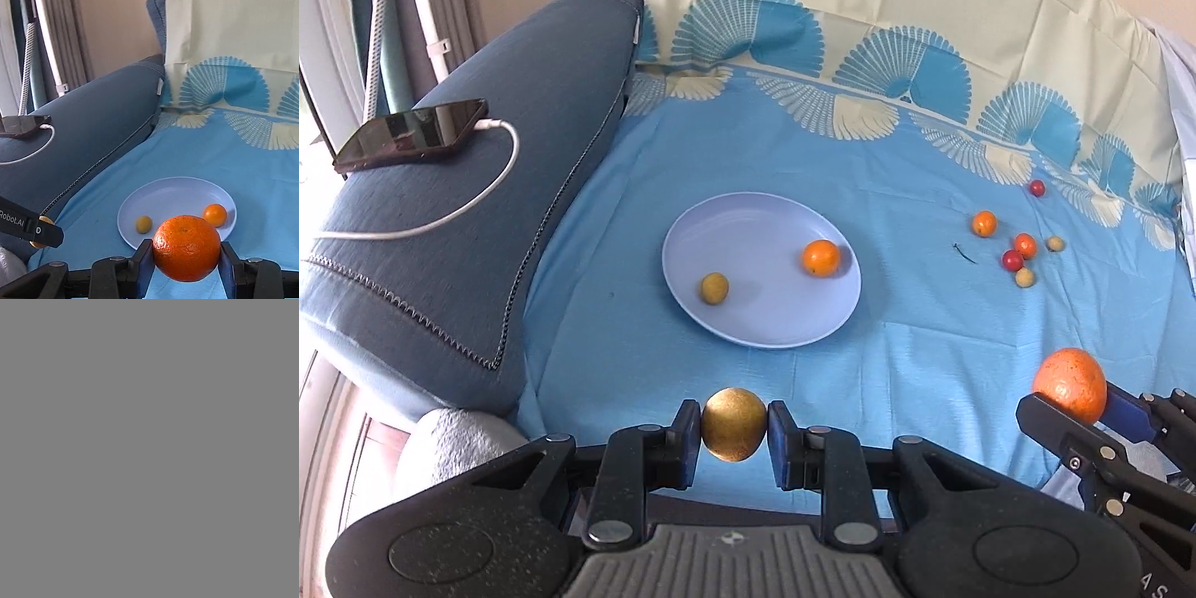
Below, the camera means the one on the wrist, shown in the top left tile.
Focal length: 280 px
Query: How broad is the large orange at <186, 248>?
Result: ~3.0 cm
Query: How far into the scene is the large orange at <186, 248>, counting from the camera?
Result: ~11.9 cm
